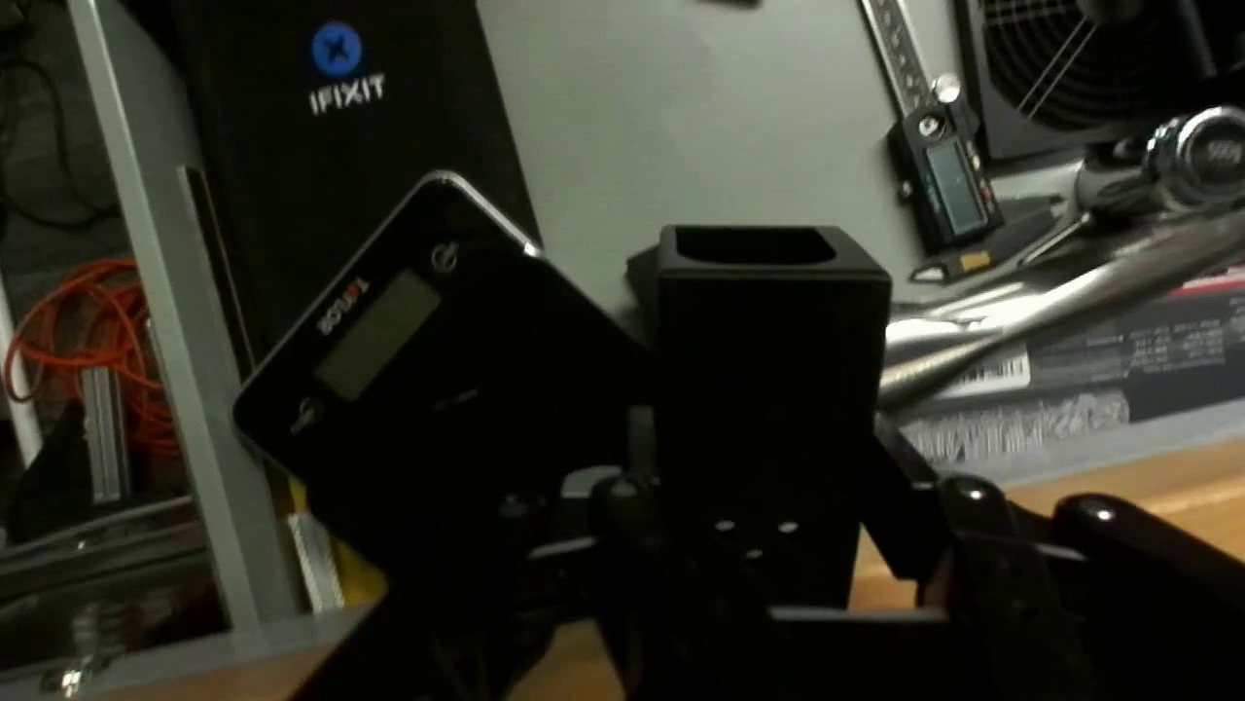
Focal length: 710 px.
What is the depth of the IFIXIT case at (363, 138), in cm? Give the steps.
Physical span ≈ 13.5 cm
Opposite edges: (209, 180), (501, 101)
Apparent span = √((501 - 209)² + (180 - 101)²) = 302 px
Depth = focal length · physical span / apparent span = 710 · 13.5 / 302 = 31.7 cm
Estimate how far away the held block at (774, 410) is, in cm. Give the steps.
Physical span ≈ 4.4 cm
Opposite edges: (657, 397), (873, 422)
Apparent span = √((873 - 657)² + (422 - 397)²) = 217 px
Depth = focal length · physical span / apparent span = 710 · 4.4 / 217 = 14.4 cm
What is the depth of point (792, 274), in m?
0.136
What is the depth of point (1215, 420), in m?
0.241
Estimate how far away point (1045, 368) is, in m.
0.301
